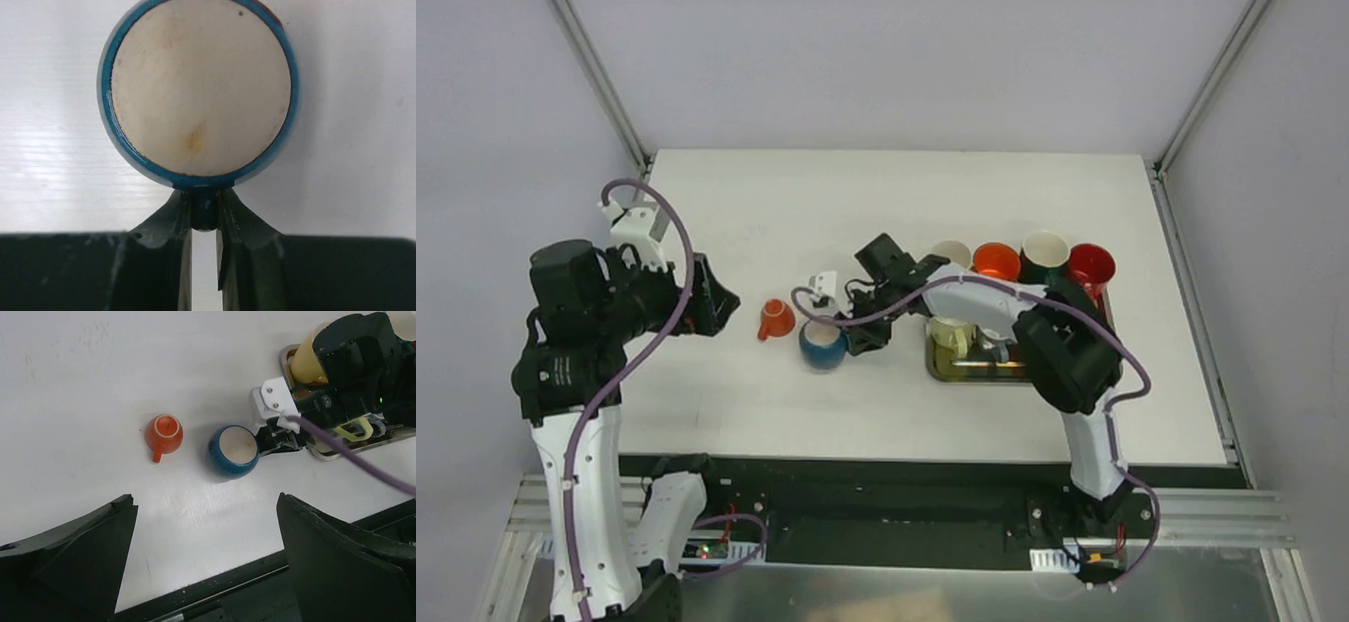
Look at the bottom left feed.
In camera coordinates, the small orange mug seen at x=163, y=435 has a depth of fifteen inches.
The blue mug seen at x=233, y=450 is at a depth of sixteen inches.
The camera sees the point at x=80, y=357 at a depth of seventeen inches.
Between the point at x=83, y=332 and the point at x=401, y=409, the one that comes first in depth is the point at x=401, y=409.
In camera coordinates, the point at x=198, y=368 has a depth of nineteen inches.
